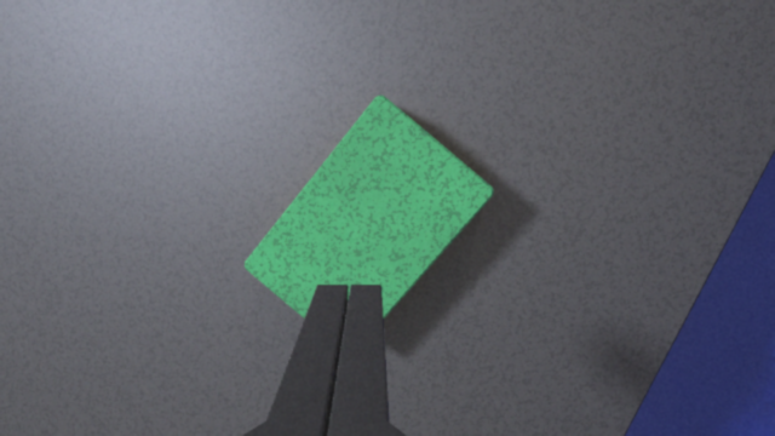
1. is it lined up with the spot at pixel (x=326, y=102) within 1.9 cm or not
no
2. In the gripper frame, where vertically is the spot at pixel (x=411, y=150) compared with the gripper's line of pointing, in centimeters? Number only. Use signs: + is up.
+2.0
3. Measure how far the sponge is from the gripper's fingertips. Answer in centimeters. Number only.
10.8
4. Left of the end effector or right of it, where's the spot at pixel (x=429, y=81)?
right
